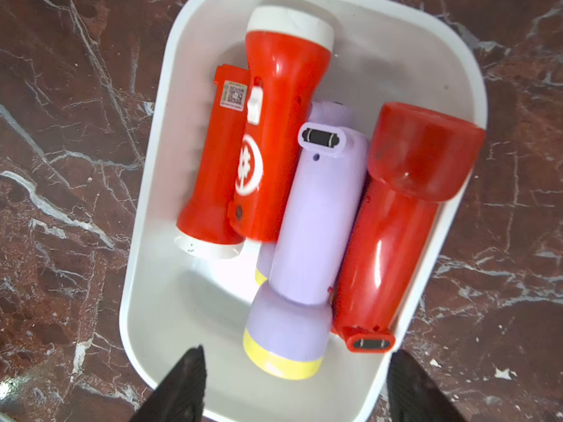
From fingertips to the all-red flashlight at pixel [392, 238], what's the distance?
Around 0.076m
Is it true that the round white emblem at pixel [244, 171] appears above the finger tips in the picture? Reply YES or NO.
YES
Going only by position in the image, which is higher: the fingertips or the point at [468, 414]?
The fingertips
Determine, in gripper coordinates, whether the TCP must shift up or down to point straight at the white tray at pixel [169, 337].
Down
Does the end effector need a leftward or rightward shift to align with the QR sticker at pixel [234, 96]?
Left
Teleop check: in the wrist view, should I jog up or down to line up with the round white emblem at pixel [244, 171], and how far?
Up by 0.016m
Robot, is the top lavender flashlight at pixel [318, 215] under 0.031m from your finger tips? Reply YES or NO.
NO
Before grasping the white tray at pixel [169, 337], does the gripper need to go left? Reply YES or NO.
YES
